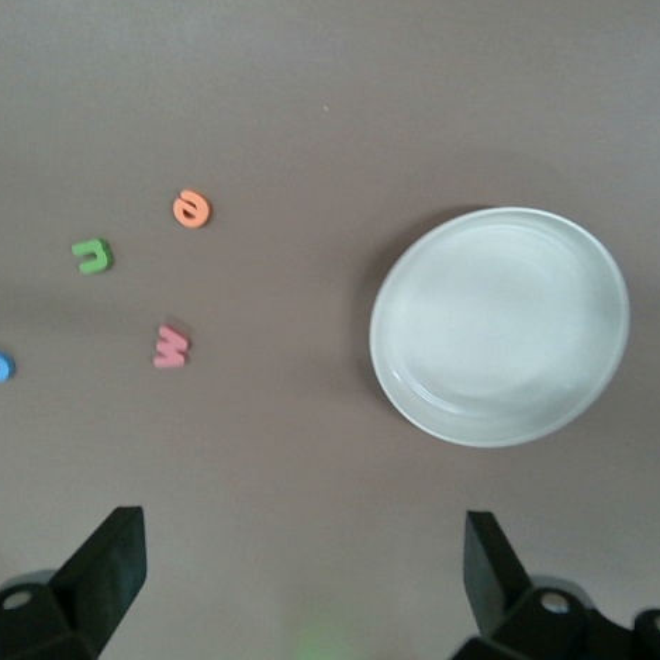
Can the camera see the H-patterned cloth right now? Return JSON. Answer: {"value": false}
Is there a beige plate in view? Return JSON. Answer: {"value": true}
